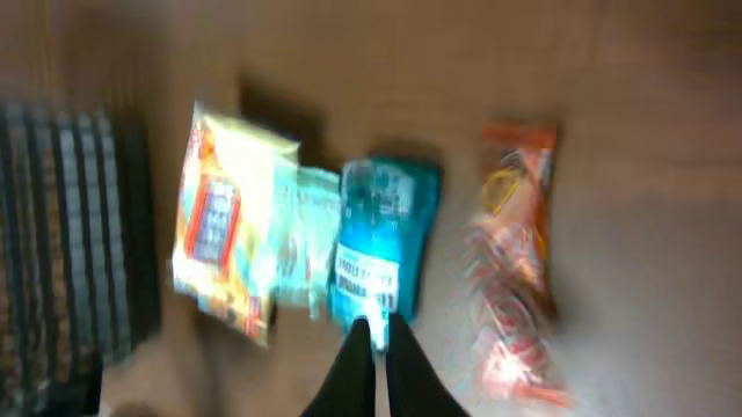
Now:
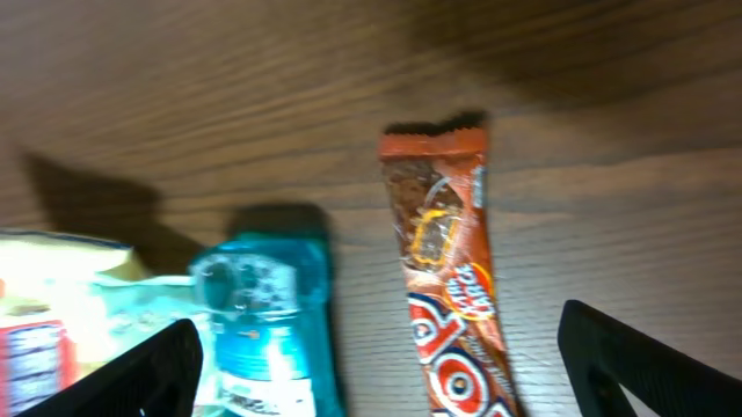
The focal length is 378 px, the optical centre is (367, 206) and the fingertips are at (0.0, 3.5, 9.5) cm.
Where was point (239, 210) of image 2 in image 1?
[380, 137]
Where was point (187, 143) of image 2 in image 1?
[358, 82]
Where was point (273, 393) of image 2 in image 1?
[370, 265]
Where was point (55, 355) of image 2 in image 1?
[230, 205]
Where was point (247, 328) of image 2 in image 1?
[369, 216]
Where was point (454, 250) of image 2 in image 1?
[515, 204]
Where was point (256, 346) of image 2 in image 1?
[371, 230]
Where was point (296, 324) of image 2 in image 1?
[404, 222]
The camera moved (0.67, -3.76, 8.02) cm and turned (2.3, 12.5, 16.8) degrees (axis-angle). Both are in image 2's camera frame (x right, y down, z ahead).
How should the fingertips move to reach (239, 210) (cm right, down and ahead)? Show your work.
Same point in image 1: (380, 137)
Lens distortion: small
Without the rotation = (380, 137) rotated by (-2.3, -12.5, -16.8) degrees = (279, 162)
Parallax in y = 162 - 210 = -48 px
Pixels from centre = 162 - 206 = -44 px
Depth = (focal length * move down - pixels from centre * move ahead) / parallax = (378 * (-3.76) - (-44) * 8.02) / (-48) = (-1421.28 - (-352.88)) / (-48) = -1068.4 / (-48) = 22.3 cm
Right of the camera = (x - centre x) * depth / focal length = (239 - 367) * 22.3 / 378 = -7.6 cm
Down from the camera = (y - centre y) * depth / focal length = (210 - 206) * 22.3 / 378 = 0.2 cm
Offset = (right, down, depth) - fingertips = (-7.6, 0.2, 22.3) - (0.0, 3.5, 9.5) = (-7.6, -3.3, 12.8) cm
Is that point where the fingertips would close? no
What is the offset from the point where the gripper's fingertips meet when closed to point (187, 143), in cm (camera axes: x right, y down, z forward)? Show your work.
Same point in image 1: (358, 82)
Lens distortion: small
Without the rotation = (358, 82) rotated by (-2.3, -12.5, -16.8) degrees = (241, 114)
Parallax in x = 241 - 187 = 54 px
Pixels from centre = 241 - 367 = -126 px
Depth = (focal length * move right - pixels from centre * move ahead) / parallax = (378 * 0.67 - (-126) * 8.02) / 54 = (253.26 - (-1010.52)) / 54 = 1263.78 / 54 = 23.4 cm
Right of the camera ≈ -11.2 cm
Down from the camera ≈ -4.0 cm
Offset = (right, down, depth) - fingertips = (-11.2, -4.0, 23.4) - (0.0, 3.5, 9.5) = (-11.2, -7.5, 13.9) cm
Is that point where the fingertips would close? no
